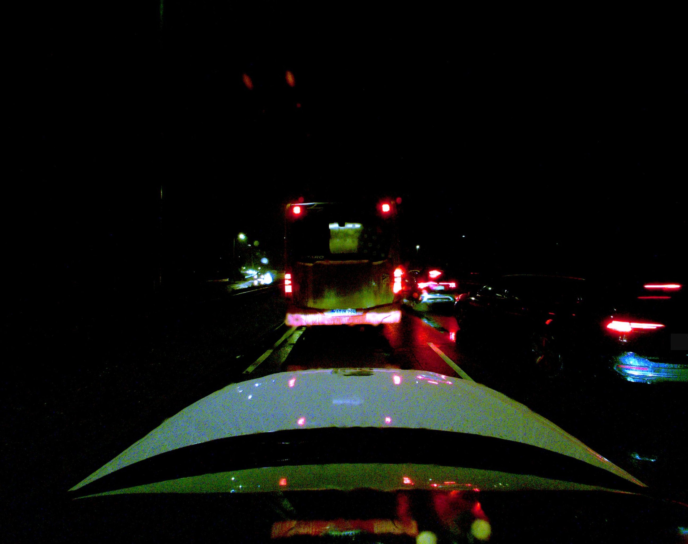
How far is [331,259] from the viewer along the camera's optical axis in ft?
18.1

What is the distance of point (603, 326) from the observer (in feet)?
9.78

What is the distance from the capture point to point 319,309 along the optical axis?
217 inches

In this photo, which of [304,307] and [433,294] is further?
[433,294]

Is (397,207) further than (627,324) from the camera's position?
Yes

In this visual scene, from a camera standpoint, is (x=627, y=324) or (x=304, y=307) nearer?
(x=627, y=324)

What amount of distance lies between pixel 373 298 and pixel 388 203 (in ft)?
6.69

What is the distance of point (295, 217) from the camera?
18.0 ft

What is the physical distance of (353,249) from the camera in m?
5.51

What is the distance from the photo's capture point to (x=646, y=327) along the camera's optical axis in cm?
280

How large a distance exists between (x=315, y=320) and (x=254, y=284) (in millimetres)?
7960

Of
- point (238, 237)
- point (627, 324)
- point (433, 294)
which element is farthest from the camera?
point (238, 237)

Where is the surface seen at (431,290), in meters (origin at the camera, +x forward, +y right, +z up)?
(10.02, 3.22, -0.78)

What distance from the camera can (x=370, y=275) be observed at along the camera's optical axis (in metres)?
5.52

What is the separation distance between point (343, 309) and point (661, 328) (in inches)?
175

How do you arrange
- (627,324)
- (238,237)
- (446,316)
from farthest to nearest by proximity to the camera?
(238,237)
(446,316)
(627,324)

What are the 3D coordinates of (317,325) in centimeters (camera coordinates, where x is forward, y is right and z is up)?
(545, -67, -115)

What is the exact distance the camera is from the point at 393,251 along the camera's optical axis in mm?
5517

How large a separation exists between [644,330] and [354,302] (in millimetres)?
4096

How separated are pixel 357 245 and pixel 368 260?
408 millimetres

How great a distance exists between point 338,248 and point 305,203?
3.94 ft

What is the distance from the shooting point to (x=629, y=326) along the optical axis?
284cm

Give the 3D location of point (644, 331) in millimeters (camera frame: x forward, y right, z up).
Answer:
(2806, 3223, -657)
